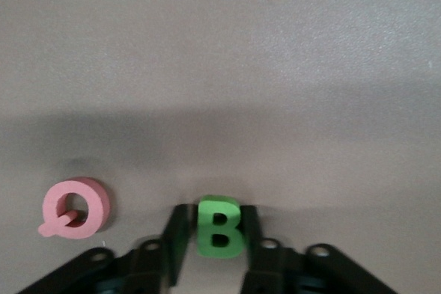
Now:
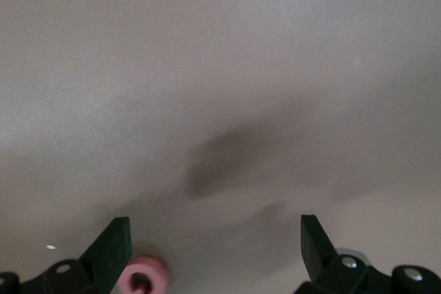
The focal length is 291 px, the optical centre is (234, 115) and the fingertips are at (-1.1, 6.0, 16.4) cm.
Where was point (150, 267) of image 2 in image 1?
[93, 191]
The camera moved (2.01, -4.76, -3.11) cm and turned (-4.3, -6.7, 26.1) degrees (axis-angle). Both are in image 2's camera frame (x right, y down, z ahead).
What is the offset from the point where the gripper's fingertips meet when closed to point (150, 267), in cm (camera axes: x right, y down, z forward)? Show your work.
Match in image 1: (93, 191)
Lens distortion: small
With the camera's turn undone = (93, 191) rotated by (4.3, 6.7, -26.1) degrees = (174, 209)
Shift in y = 209 − 267 = -58 px
Pixels from centre = 209 − 115 = 94 px
Depth = (focal length × move down − pixels from centre × move ahead) / shift = (291 × (-4.76) − 94 × (-3.11)) / (-58) = (-1385.16 − (-292.34)) / (-58) = -1092.82 / (-58) = 18.8 cm
Right of the camera ≈ -5.4 cm
Down from the camera ≈ 10.0 cm
Offset = (right, down, depth) − fingertips = (-5.4, 10.0, 18.8) − (-1.1, 6.0, 16.4) = (-4.3, 4.0, 2.4) cm
Between the fingers? no
